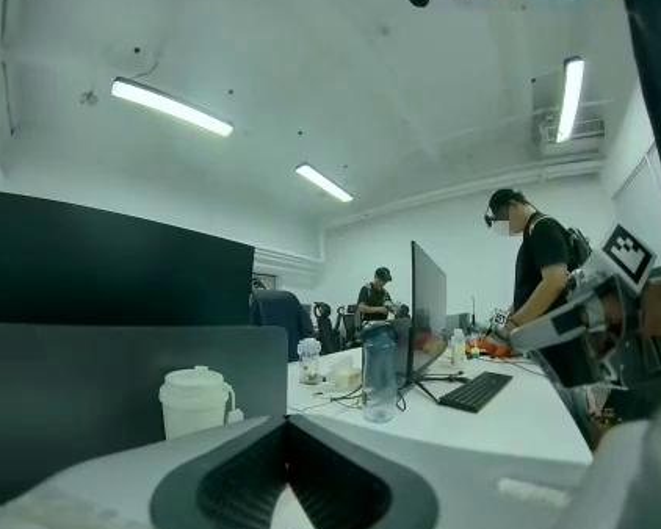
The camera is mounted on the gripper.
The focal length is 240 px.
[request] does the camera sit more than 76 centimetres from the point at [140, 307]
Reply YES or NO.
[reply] NO
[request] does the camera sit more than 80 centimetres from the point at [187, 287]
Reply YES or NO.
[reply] NO
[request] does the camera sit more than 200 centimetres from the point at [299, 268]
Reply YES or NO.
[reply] YES
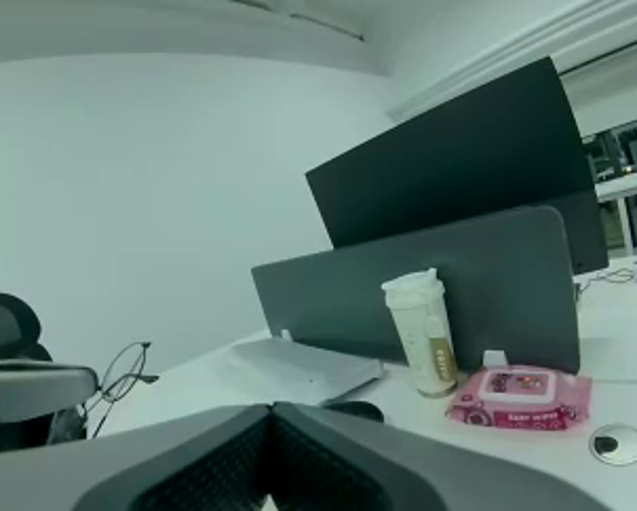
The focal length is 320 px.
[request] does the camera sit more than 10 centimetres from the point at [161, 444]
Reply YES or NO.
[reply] NO
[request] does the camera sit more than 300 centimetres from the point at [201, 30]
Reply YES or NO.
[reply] NO
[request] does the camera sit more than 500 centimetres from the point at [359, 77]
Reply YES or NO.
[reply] NO
